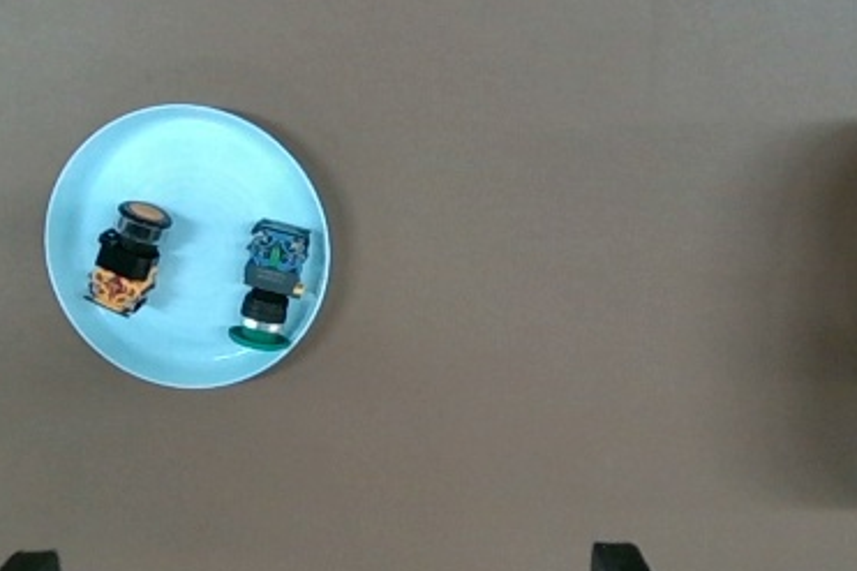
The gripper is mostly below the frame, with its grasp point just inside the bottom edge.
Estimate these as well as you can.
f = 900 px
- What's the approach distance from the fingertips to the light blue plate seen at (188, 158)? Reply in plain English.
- For the fingertips to be even with the light blue plate seen at (188, 158), the arm must advance 0.421 m.
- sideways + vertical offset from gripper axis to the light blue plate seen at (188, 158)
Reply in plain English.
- The sideways and vertical offset from the gripper's axis to the light blue plate seen at (188, 158) is 0.119 m left and 0.069 m up.
